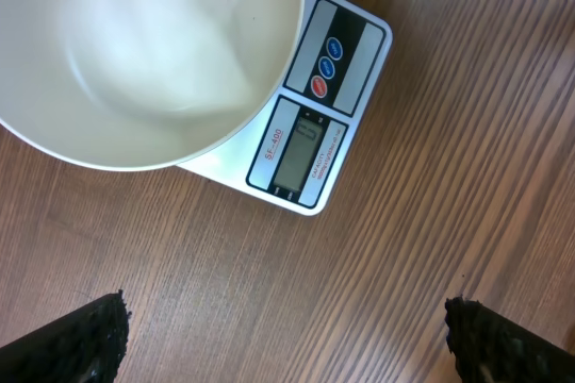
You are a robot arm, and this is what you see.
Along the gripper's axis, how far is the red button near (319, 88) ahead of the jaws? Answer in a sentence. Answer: The along-axis distance from the fingertips to the red button near (319, 88) works out to 7.3 inches.
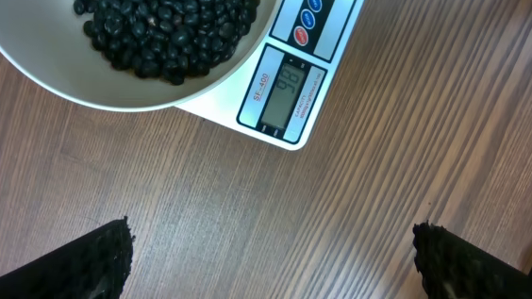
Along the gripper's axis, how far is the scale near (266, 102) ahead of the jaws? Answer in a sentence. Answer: The along-axis distance from the fingertips to the scale near (266, 102) works out to 6.5 inches.
